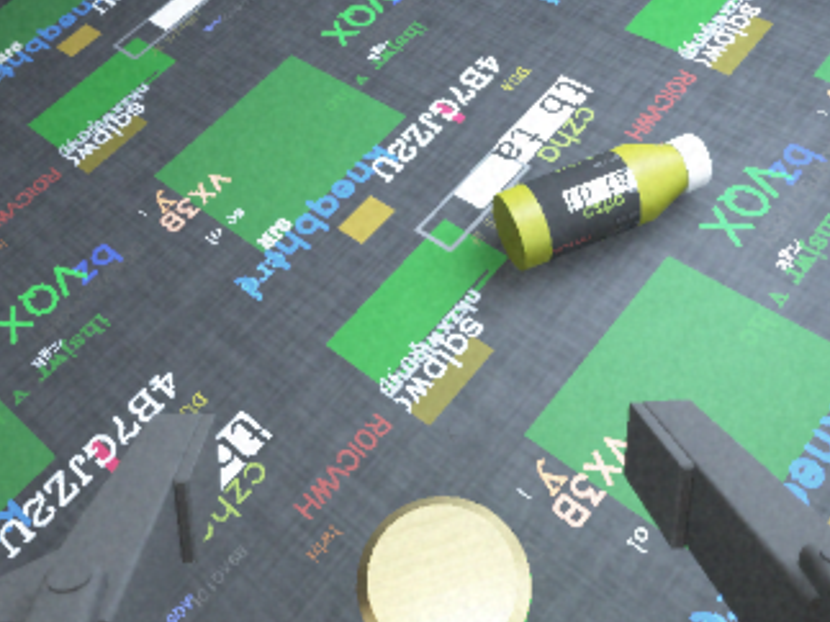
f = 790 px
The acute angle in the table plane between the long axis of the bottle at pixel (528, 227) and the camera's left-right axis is 21°.
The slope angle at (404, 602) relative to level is 0°.
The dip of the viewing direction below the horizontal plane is 59°.
